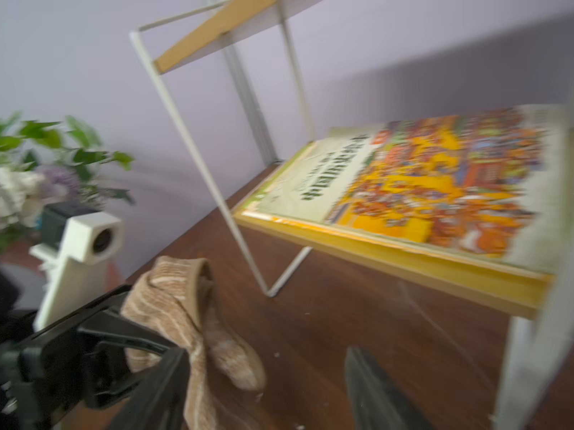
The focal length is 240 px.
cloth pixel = (179, 309)
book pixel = (427, 178)
